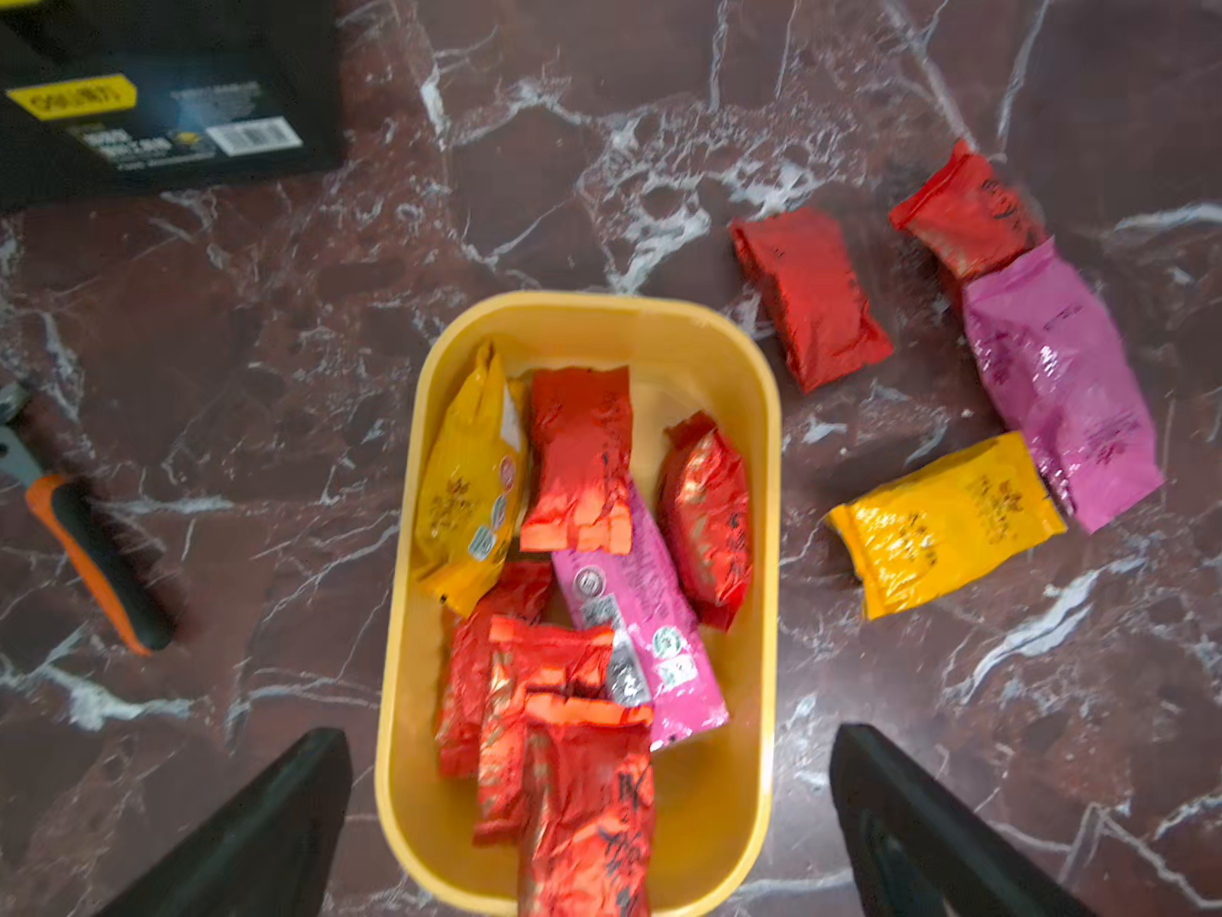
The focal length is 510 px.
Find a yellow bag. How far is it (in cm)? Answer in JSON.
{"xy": [944, 520], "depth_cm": 25.4}
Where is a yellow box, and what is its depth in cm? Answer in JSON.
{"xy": [738, 793], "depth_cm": 22.7}
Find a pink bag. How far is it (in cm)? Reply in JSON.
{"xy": [1055, 380], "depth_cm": 26.1}
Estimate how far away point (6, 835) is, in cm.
27.3
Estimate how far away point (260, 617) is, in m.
0.285
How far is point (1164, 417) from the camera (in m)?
0.297
